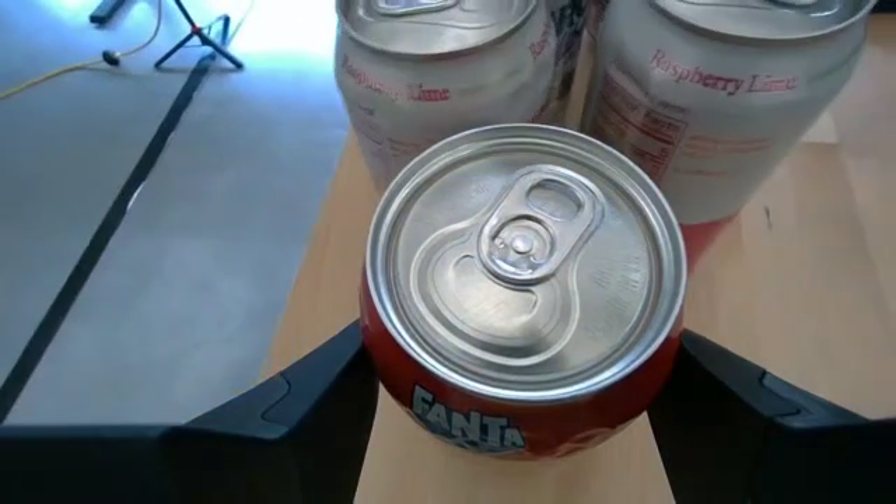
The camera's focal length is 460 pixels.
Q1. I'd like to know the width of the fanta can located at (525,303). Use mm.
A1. I'd estimate 52 mm.

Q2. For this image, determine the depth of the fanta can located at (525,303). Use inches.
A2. That's 2.9 in.

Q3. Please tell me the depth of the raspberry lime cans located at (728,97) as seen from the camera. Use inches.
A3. Looks like 4.2 in.

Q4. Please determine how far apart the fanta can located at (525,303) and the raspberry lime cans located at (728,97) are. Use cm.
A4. Close to 7.8 cm.

